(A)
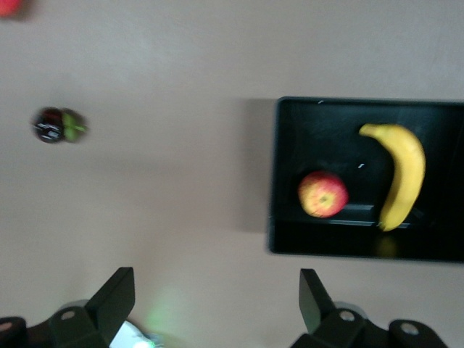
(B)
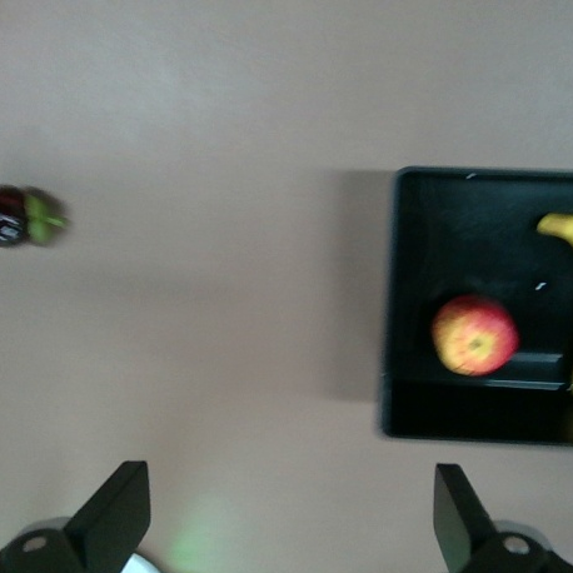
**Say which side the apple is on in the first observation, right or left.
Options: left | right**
right

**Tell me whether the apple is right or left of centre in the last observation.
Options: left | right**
right

